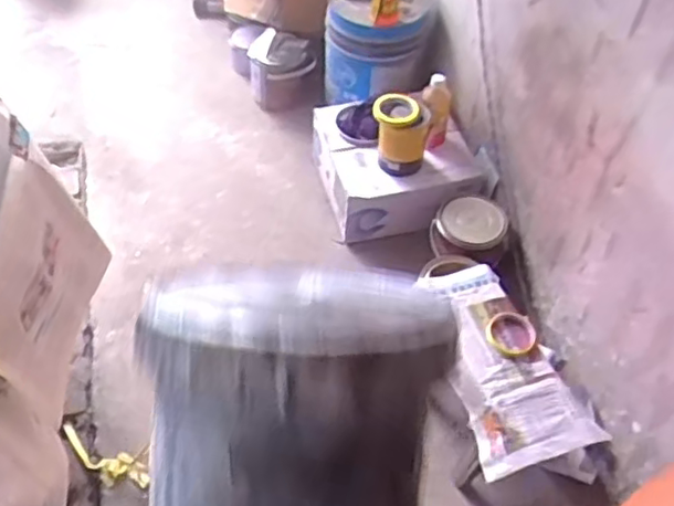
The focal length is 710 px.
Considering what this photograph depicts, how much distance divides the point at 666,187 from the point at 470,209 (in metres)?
0.555

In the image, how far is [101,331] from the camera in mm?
1569

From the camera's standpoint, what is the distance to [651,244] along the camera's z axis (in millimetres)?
1161

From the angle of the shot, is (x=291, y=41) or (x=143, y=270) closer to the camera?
(x=143, y=270)

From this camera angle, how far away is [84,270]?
111.0 centimetres

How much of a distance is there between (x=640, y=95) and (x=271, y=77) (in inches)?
43.58

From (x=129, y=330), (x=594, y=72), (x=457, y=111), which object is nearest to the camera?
(x=594, y=72)

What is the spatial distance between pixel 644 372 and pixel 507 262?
456 mm

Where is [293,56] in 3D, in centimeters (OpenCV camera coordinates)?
(-12.6, -56.6, 204.7)

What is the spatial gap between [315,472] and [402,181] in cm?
150.7

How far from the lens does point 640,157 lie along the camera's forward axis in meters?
1.130

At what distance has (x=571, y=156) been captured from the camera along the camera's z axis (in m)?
1.337

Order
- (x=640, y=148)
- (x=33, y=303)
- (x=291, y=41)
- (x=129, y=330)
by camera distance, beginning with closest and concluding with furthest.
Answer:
1. (x=33, y=303)
2. (x=640, y=148)
3. (x=129, y=330)
4. (x=291, y=41)

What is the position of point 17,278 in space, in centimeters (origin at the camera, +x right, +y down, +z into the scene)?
(-41.2, 3.3, 91.3)

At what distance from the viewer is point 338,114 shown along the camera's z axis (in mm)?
1776

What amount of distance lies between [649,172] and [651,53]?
7.19 inches

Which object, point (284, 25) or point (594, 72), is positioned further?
point (284, 25)

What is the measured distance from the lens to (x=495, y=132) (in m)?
1.630

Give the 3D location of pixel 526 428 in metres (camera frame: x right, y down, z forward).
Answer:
(0.316, 0.292, 1.184)

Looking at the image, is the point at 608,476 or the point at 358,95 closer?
the point at 608,476

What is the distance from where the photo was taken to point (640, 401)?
1.248 metres

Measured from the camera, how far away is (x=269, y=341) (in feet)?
0.576

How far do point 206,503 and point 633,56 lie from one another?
109.9 centimetres
